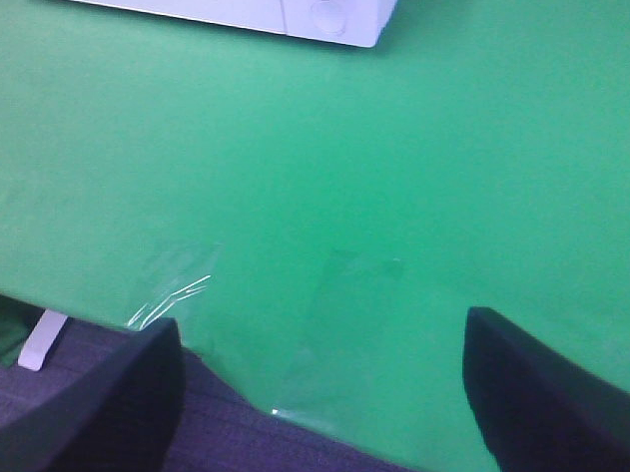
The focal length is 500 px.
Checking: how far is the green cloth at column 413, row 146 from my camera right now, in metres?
0.426 metres.

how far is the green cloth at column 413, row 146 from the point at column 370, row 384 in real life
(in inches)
8.0 inches.

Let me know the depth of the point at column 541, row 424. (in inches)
3.7 inches.

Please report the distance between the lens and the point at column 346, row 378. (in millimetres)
345 millimetres.

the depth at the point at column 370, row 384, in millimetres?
341 millimetres.

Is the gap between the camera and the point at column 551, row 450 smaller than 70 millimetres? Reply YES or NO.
NO.

